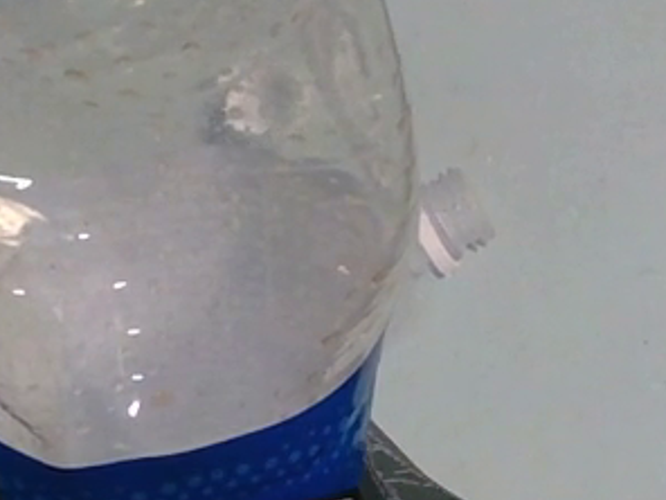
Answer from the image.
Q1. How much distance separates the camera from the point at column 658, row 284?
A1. about 334 mm

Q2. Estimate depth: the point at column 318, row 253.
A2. about 84 mm

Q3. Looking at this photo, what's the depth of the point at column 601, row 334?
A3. about 338 mm

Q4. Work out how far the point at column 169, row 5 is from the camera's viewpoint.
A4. about 75 mm

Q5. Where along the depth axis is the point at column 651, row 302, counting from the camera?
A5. about 334 mm

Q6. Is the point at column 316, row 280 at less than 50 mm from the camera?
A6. no

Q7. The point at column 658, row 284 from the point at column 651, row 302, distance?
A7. about 6 mm

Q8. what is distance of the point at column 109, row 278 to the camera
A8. about 79 mm

